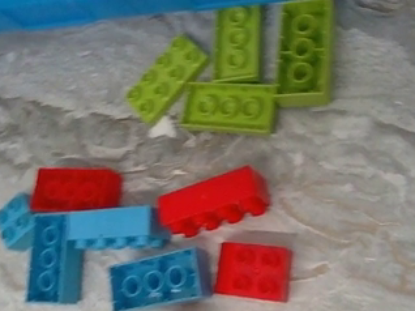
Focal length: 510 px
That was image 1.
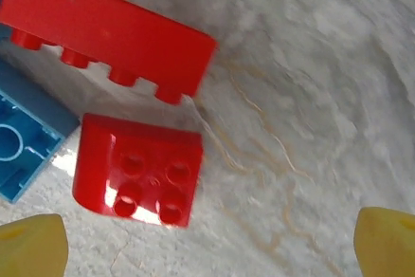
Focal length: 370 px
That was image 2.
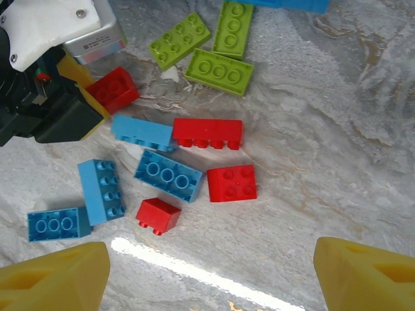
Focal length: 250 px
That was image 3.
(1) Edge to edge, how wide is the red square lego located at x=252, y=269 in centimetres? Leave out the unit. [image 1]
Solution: 4.4
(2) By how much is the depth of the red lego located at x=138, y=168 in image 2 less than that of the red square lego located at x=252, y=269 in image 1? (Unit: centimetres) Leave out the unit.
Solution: 17.0
